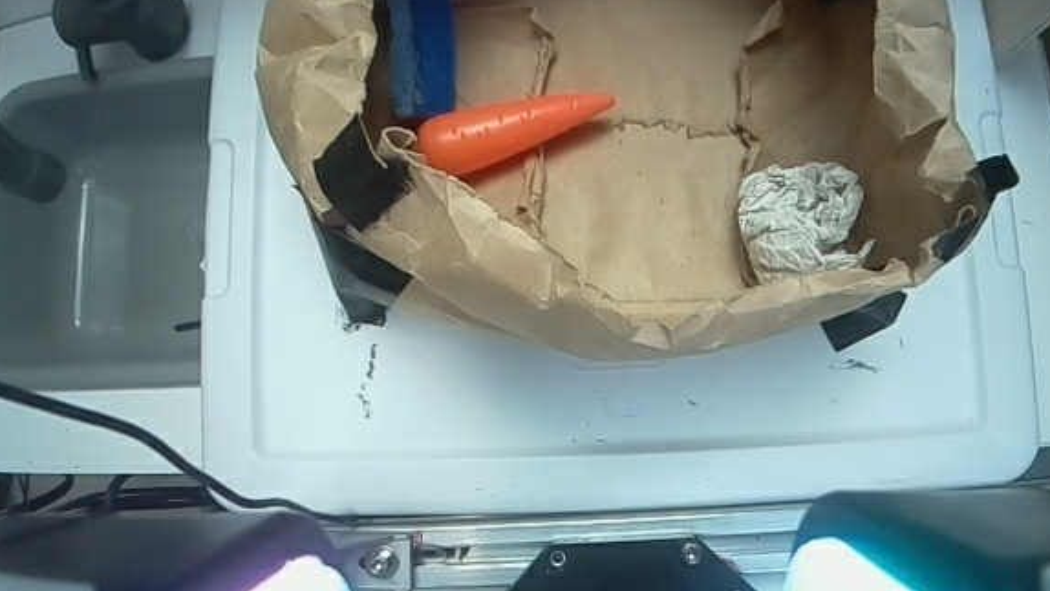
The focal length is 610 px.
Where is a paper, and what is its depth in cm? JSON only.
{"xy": [798, 220], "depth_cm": 25.2}
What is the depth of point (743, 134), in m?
0.298
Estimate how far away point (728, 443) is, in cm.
29.0
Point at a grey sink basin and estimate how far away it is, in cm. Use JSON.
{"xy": [94, 238], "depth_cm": 38.5}
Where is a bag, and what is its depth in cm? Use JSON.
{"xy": [544, 282], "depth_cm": 16.9}
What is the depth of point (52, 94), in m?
0.340
